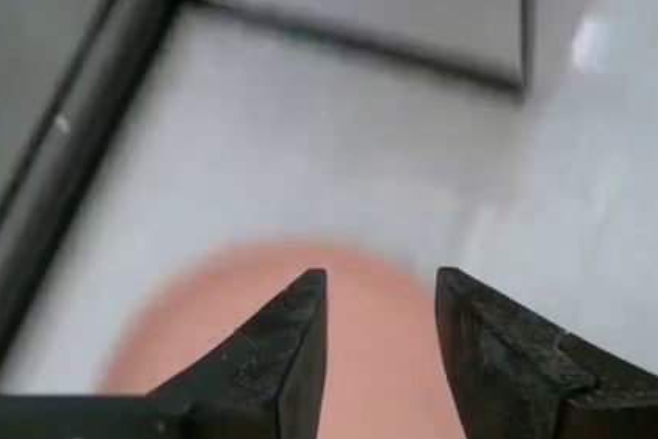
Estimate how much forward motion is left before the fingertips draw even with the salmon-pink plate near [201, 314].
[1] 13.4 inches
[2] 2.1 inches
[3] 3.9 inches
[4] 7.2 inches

[3] 3.9 inches

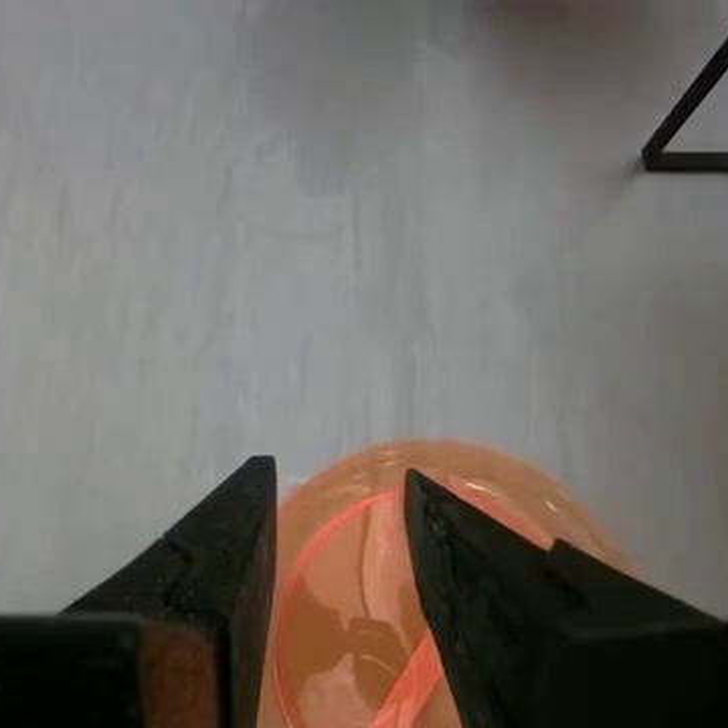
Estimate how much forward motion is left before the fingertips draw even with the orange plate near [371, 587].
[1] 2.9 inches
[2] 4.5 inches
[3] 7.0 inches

[2] 4.5 inches

